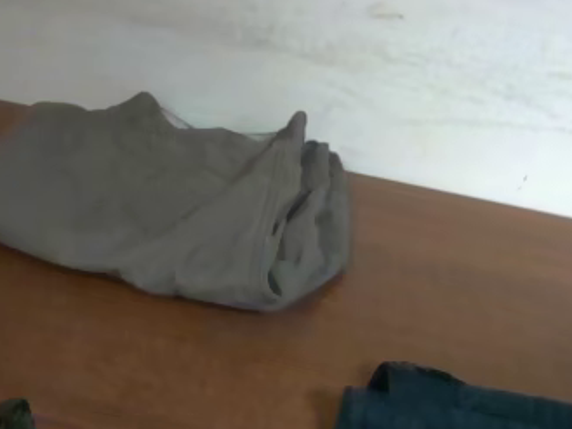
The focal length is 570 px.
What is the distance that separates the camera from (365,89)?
0.592 metres

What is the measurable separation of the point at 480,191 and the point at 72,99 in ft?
1.577

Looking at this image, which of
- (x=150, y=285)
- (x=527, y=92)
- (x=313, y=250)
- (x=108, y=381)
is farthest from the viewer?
(x=527, y=92)

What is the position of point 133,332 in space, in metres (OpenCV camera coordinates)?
(-0.097, 0.076, 0.365)

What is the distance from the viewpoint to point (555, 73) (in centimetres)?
54.4

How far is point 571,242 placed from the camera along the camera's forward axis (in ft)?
1.822

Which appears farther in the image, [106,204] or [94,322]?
[106,204]

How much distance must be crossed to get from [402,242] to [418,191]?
0.119m

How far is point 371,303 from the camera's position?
0.426 metres

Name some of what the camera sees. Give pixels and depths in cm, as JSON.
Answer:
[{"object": "white wall", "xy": [454, 52], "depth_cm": 55.7}]

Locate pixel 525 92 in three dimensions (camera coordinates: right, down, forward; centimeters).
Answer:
(24.2, -12.3, 55.8)

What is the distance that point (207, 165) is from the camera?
0.546 metres

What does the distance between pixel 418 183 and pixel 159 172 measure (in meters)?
0.284

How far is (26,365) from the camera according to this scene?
1.080 ft

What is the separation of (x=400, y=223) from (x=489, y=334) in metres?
0.163

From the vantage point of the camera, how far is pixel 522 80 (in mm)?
554

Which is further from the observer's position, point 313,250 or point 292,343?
point 313,250

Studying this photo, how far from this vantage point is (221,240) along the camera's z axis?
412 mm
